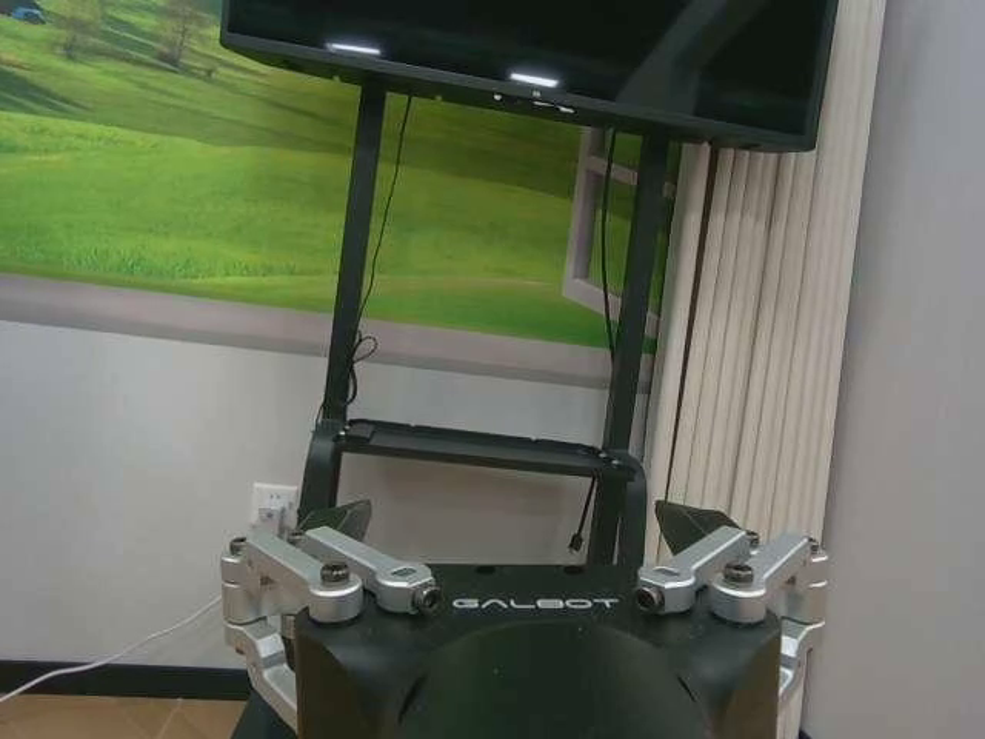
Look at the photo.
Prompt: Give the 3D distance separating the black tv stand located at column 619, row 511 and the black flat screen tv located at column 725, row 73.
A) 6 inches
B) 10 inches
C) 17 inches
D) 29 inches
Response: D)

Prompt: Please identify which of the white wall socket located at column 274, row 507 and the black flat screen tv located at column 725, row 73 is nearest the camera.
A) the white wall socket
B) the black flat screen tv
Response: B)

